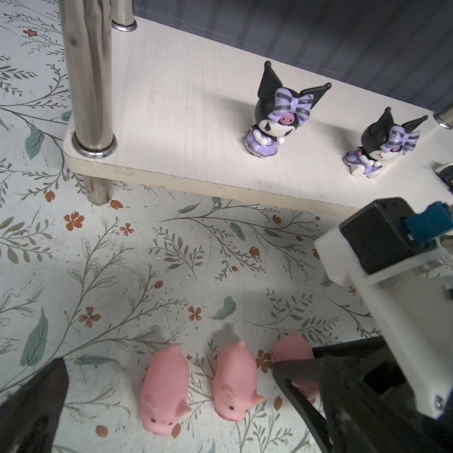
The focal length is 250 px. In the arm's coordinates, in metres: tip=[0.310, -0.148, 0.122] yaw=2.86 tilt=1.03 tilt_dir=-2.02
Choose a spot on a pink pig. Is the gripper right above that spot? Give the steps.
Pink pig: at (236, 397)
Going straight down, the gripper lands at: (156, 382)
Gap right in the picture ≈ 0.054 m
Gap up in the picture ≈ -0.008 m
Picture right, in the arm's axes = (cos(yaw), sin(yaw)) = (cos(2.86), sin(2.86)) = (-0.961, 0.278)
Picture up, in the arm's axes = (-sin(yaw), cos(yaw)) = (-0.278, -0.961)
Move = gap right * picture right + gap up * picture up = 0.054 * (-0.961, 0.278) + (-0.008) * (-0.278, -0.961) = (-0.050, 0.023) m
Goal = tip + move = (0.310, -0.148) + (-0.050, 0.023) = (0.260, -0.125) m
Length of the move = sqrt((-0.050)^2 + 0.023^2) = 0.055 m
Lined up (within 0.02 m)? 0.055 >= 0.02, so no
